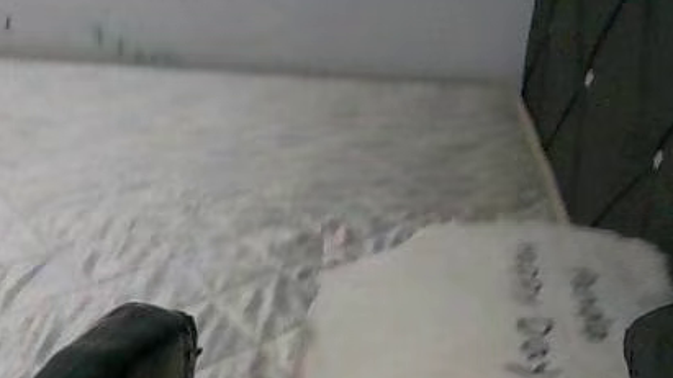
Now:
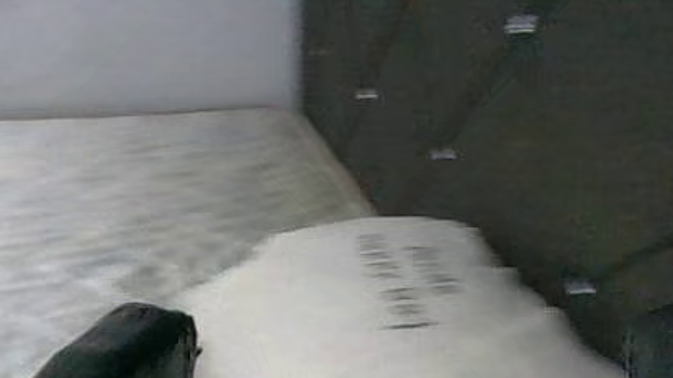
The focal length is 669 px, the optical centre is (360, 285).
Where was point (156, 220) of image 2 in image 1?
[332, 188]
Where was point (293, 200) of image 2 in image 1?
[481, 187]
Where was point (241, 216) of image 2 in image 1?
[419, 197]
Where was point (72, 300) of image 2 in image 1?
[226, 256]
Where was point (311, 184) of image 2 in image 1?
[508, 171]
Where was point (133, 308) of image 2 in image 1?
on the gripper
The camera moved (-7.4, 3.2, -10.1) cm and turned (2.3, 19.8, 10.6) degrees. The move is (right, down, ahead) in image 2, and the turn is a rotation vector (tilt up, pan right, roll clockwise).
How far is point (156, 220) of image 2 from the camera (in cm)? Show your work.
Match in image 1: (332, 188)
Lens distortion: small
Without the rotation = (332, 188) rotated by (-2.3, -19.8, -10.6) degrees = (72, 238)
Shift in x = 72 - 156 = -84 px
Pixels from centre = 72 - 360 = -288 px
Depth = (focal length * move right - pixels from centre * move ahead) / shift = (669 * (-7.4) - (-288) * (-10.1)) / (-84) = (-4950.6 - 2908.8) / (-84) = -7859.4 / (-84) = 93.6 cm
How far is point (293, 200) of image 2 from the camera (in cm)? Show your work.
Match in image 1: (481, 187)
Lens distortion: small
Without the rotation = (481, 187) rotated by (-2.3, -19.8, -10.6) degrees = (231, 215)
Shift in x = 231 - 293 = -62 px
Pixels from centre = 231 - 360 = -129 px
Depth = (focal length * move right - pixels from centre * move ahead) / shift = (669 * (-7.4) - (-129) * (-10.1)) / (-62) = (-4950.6 - 1302.9) / (-62) = -6253.5 / (-62) = 100.9 cm
